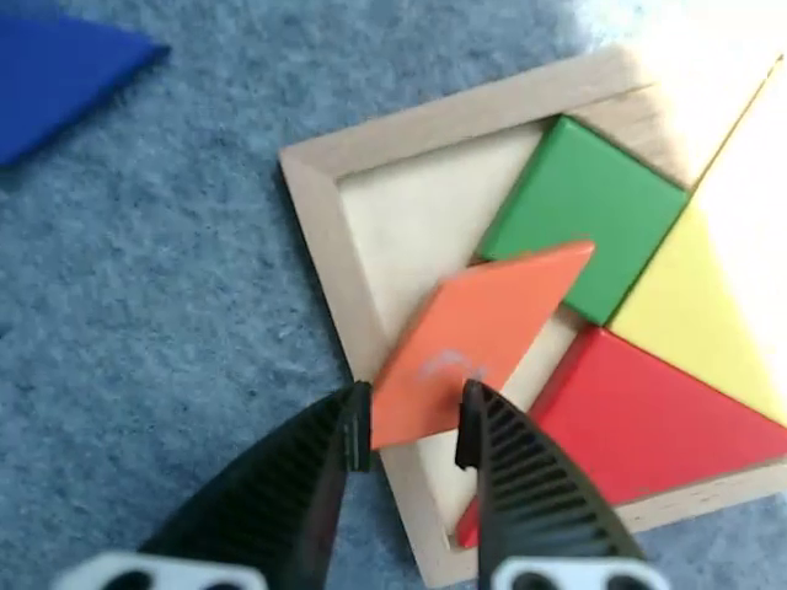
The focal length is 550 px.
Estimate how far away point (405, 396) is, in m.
0.135
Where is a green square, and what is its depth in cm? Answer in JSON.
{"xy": [584, 223], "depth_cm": 12.7}
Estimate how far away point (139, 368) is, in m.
0.140
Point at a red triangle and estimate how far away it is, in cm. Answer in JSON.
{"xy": [638, 424], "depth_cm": 14.0}
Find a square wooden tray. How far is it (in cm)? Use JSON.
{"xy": [322, 235], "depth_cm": 12.8}
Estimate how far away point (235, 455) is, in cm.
14.7
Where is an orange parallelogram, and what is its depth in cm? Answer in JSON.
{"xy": [478, 327], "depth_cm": 13.0}
